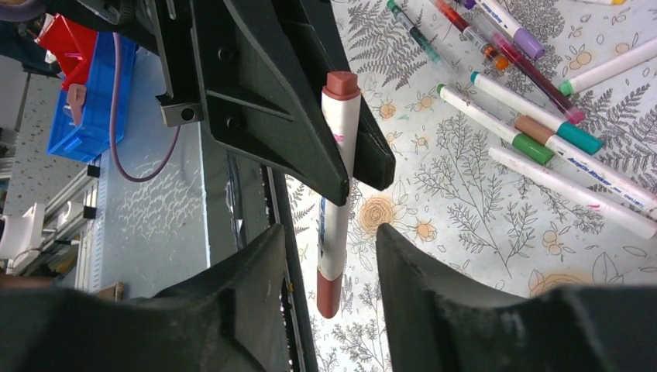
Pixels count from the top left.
Question: is point [42, 157] behind the brown-capped marker at [335, 232] depth-wise
Answer: Yes.

Question: what is distance of point [393, 19] to the camera
Measure in millimeters. A rough figure will do. Tell me briefly.
Answer: Estimated at 395 mm.

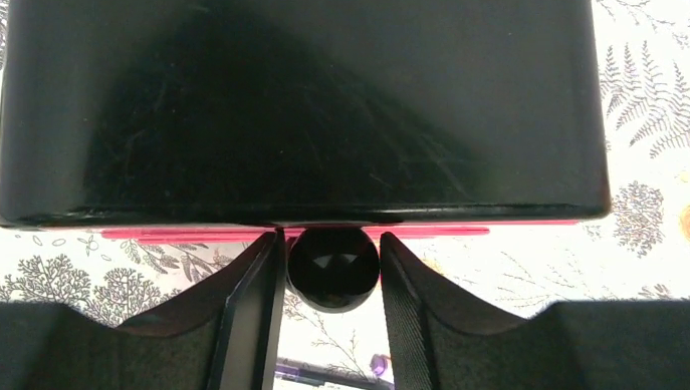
Question: is point [1, 57] behind the black drawer box at [301, 67] depth-wise
Answer: Yes.

Question: what is distance of point [350, 65] to the camera
Measure in millimeters. A rough figure will do. Tell me briefly.
Answer: Estimated at 120 mm.

